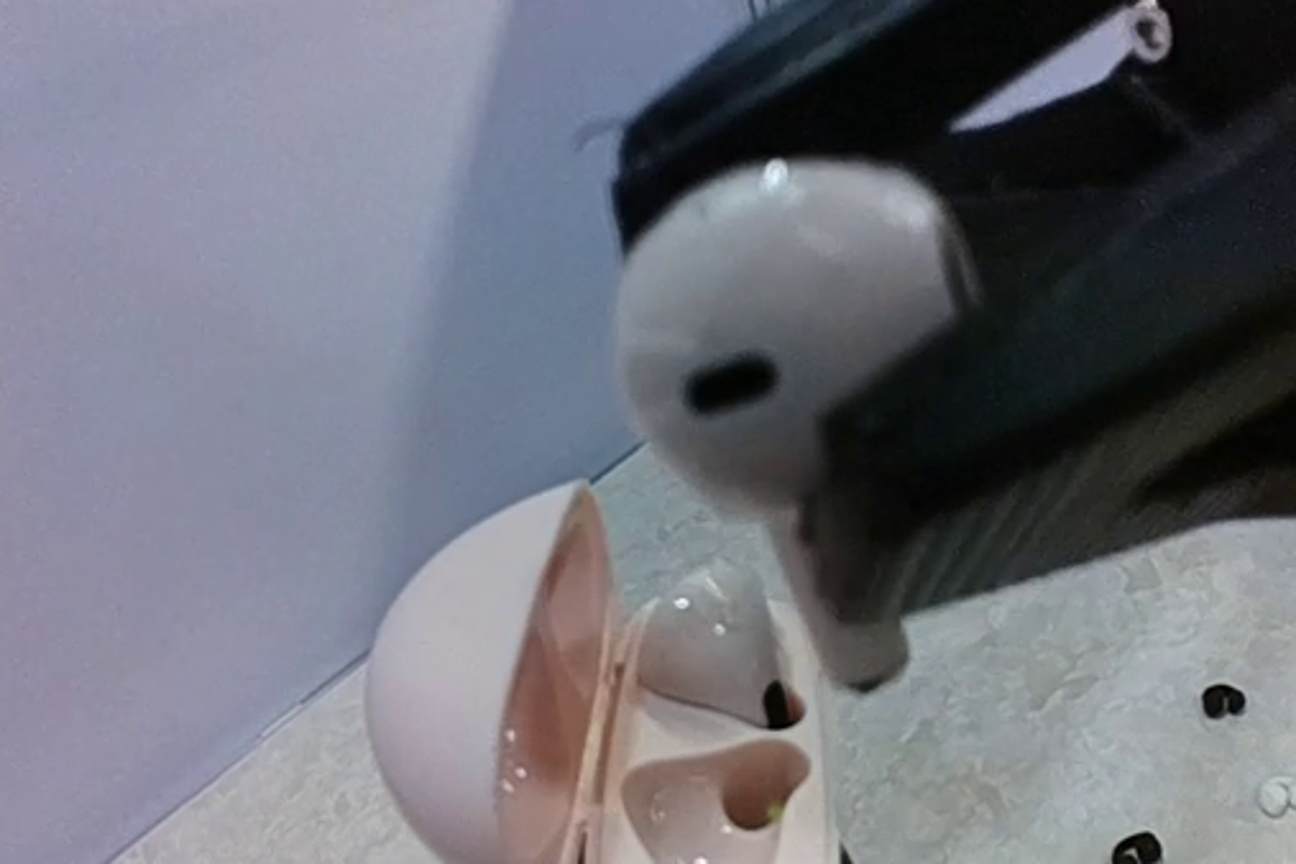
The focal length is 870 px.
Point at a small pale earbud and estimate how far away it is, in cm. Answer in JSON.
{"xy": [709, 650], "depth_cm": 7.9}
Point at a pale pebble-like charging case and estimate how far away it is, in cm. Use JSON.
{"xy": [532, 765], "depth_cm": 6.2}
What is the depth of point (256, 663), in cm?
62.4
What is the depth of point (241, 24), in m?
0.54
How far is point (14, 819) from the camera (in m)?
0.47
